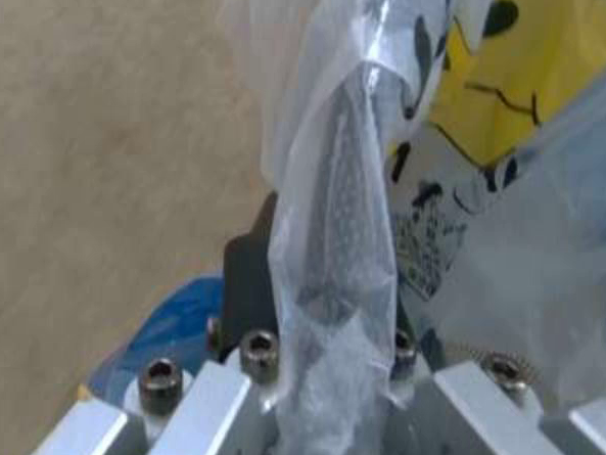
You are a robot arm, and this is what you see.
Can you tell if the surface at (155, 124) is more than 300 mm away from the camera? Return a boolean. true
How far is the surface at (527, 127) from me, looking through this camera? (Unit: millimetres) The camera sees the surface at (527, 127) at a depth of 204 mm.
How far off is the surface at (14, 248) from whoever took this picture? (Unit: millimetres) From where the picture was taken, the surface at (14, 248) is about 411 mm away.
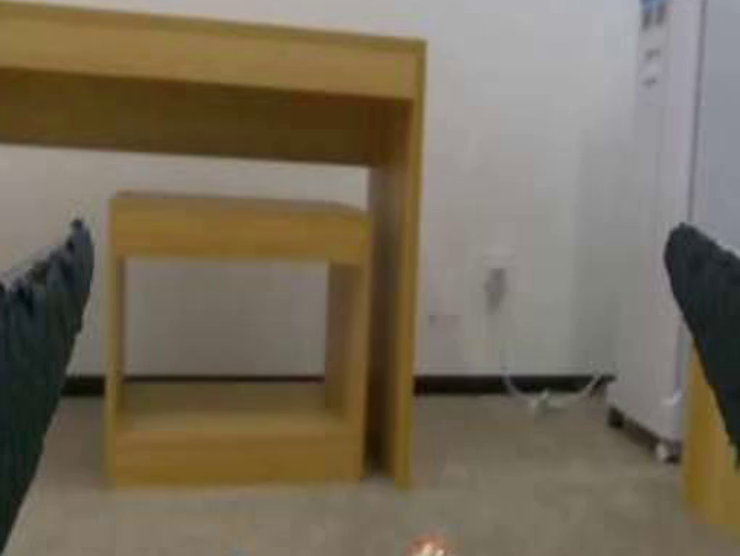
Can you tell if the surface at (623, 395) is more than 5000 mm away from the camera? Return a boolean. false
How far is the surface at (295, 347) from me, looking through this camera? (Unit: millimetres) The camera sees the surface at (295, 347) at a depth of 2151 mm.
How far off is the surface at (726, 15) from whoever took this picture? (Unit: millimetres) From where the picture was taken, the surface at (726, 15) is about 1798 mm away.
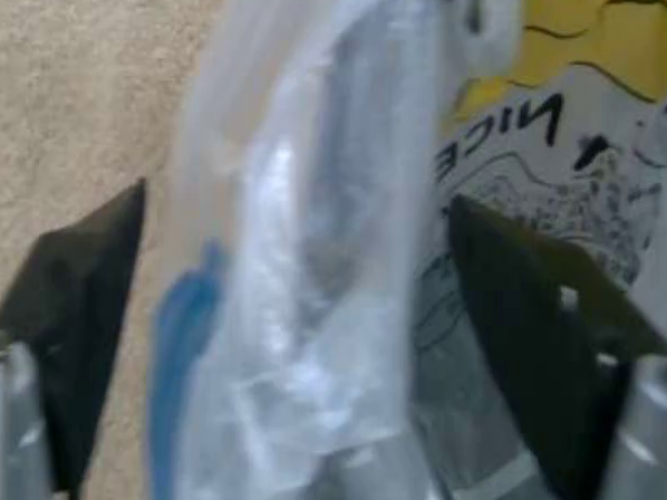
Can you tell if the surface at (137, 461) is more than 700 mm away from the camera? Return a boolean. false
How far is the surface at (160, 69) from me, looking through this camera? (Unit: millimetres) The camera sees the surface at (160, 69) at a depth of 386 mm.
How far off is the surface at (64, 67) from whoever took this picture? (Unit: millimetres) From where the picture was taken, the surface at (64, 67) is about 381 mm away.
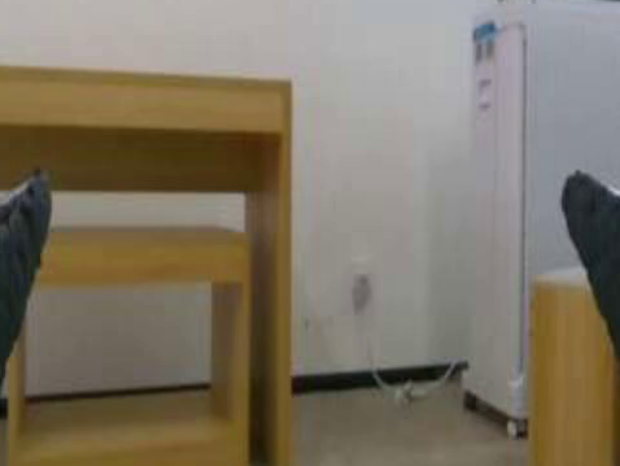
Can you tell if the surface at (47, 322) is more than 1000 mm away from the camera? Return a boolean. true
How far is the surface at (149, 22) from me, looking through this camera? (Unit: millimetres) The camera sees the surface at (149, 22) at a depth of 2050 mm.
How far off is the surface at (138, 347) from whoever took this picture? (Unit: millimetres) From where the picture was taken, the surface at (138, 347) is about 2044 mm away.
